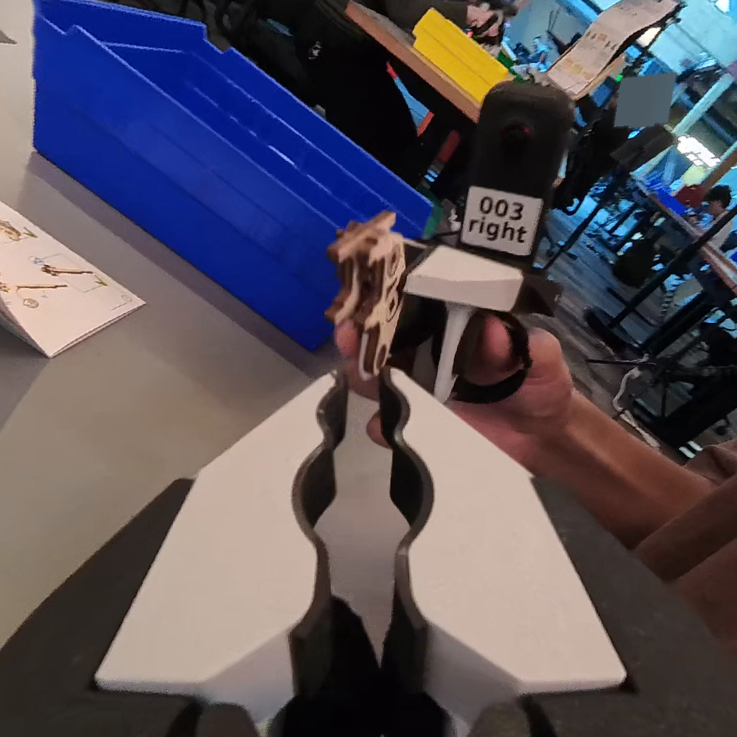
1. Compute the depth of the blue bin @ column 204, row 156 in camera coordinates.
Options: 21.2 cm | 38.3 cm
38.3 cm
2. Estimate the real-world distance between the surface at column 183, row 85 and the blue bin @ column 204, row 156.
Options: 23.6 cm | 45.6 cm
23.6 cm
3. Give me the direct distance from the surface at column 106, row 388 to the surface at column 211, row 118.
Options: 65.0 cm | 37.7 cm
37.7 cm
4. Can you measure the surface at column 465, row 123 to the surface at column 546, row 450?
Options: 149.3 cm | 99.0 cm | 225.1 cm | 339.5 cm
149.3 cm
5. I'd like the distance from the camera to the surface at column 465, row 123.
Options: 105.1 cm | 248.6 cm | 161.6 cm
161.6 cm
6. how far away is the surface at column 183, row 85 from the camera in this shot
Options: 28.5 cm | 56.5 cm | 112.3 cm
56.5 cm
7. What's the distance from my viewpoint to the surface at column 563, row 475?
Options: 16.7 cm | 33.9 cm | 11.7 cm | 23.8 cm
33.9 cm
8. How far is the surface at column 563, row 475 to the surface at column 145, row 107?
Options: 37.0 cm | 63.7 cm | 109.8 cm | 21.5 cm
37.0 cm
